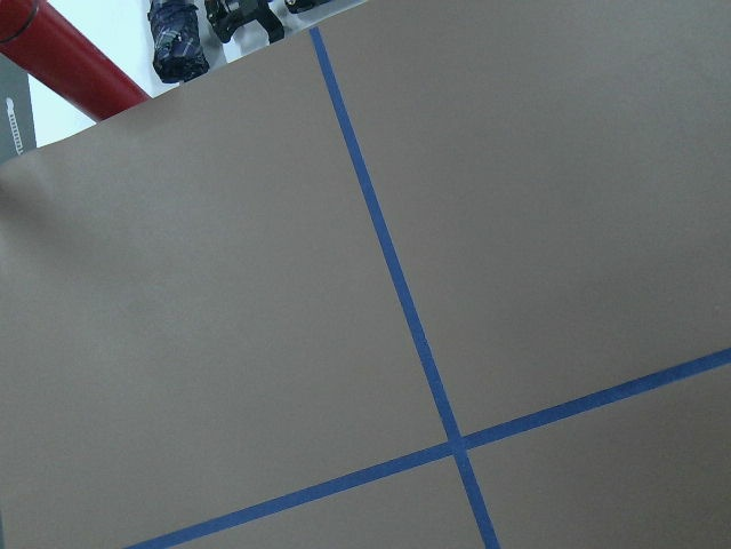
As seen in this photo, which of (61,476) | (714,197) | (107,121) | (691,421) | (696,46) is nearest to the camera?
(691,421)

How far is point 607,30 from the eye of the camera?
1.469 ft

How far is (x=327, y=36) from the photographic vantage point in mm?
507

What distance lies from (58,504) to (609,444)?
1.474ft

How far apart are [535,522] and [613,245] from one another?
0.693ft

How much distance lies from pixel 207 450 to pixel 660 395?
0.35m

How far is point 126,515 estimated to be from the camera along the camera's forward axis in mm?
439

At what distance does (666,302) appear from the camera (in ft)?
1.27

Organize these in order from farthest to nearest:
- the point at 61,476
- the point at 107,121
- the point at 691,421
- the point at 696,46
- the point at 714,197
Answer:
the point at 107,121
the point at 61,476
the point at 696,46
the point at 714,197
the point at 691,421

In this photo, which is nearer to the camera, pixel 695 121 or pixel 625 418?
pixel 625 418

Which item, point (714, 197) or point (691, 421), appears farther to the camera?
point (714, 197)

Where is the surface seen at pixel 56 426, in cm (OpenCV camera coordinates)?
(-27.6, 13.2, 47.2)

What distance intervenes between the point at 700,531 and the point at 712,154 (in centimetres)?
27.2

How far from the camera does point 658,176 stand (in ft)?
1.35

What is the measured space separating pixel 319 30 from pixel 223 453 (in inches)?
15.55

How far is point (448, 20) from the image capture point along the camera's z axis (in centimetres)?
48.3

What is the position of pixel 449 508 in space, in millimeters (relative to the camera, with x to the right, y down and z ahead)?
(61, 168, 388)

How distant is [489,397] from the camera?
1.310ft

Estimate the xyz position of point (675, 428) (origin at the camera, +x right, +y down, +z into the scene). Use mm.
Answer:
(215, 105, 368)

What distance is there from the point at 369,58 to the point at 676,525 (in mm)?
443

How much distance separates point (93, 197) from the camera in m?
0.52

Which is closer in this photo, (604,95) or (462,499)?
(462,499)

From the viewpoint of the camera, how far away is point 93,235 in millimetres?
512
